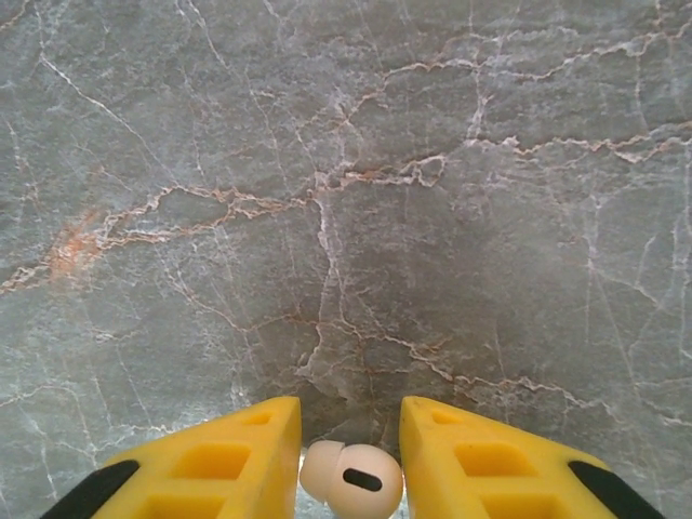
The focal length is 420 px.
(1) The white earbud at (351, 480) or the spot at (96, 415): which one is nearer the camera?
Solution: The white earbud at (351, 480).
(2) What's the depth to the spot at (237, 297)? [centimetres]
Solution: Approx. 9.5 cm.
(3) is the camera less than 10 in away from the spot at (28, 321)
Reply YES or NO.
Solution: YES.
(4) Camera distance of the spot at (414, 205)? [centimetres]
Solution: Approx. 8.7 cm.
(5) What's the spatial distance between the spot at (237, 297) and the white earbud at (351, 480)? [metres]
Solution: Approx. 0.045 m.
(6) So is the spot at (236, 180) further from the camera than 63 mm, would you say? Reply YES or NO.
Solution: YES.
